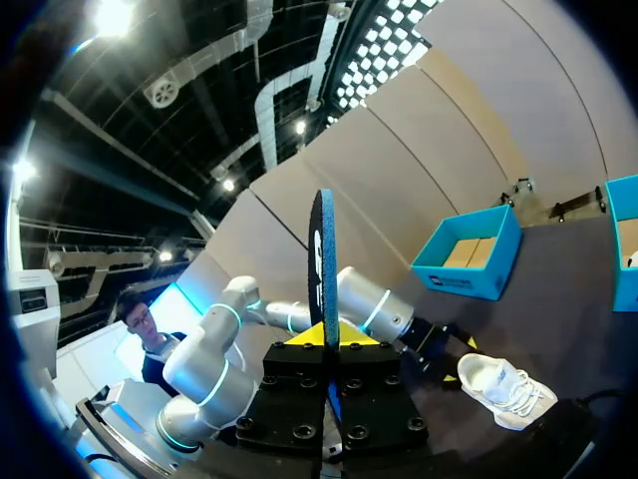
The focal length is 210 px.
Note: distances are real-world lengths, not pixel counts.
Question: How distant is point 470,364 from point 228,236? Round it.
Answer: distance from point 228,236 to point 470,364 is roughly 6 ft

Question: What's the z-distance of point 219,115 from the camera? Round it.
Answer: The distance from the camera to point 219,115 is 13 ft.

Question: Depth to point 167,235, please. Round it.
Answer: The camera is separated from point 167,235 by 18 ft.

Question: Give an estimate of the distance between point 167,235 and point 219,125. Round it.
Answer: The distance of point 167,235 from point 219,125 is about 13 ft.

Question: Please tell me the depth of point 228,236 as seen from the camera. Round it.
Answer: The distance from the camera to point 228,236 is 6 ft.

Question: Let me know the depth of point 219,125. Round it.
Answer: Point 219,125 sits 13 ft from the camera.

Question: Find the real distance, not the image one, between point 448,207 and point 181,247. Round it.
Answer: As the crow flies, point 448,207 to point 181,247 is 23 ft.

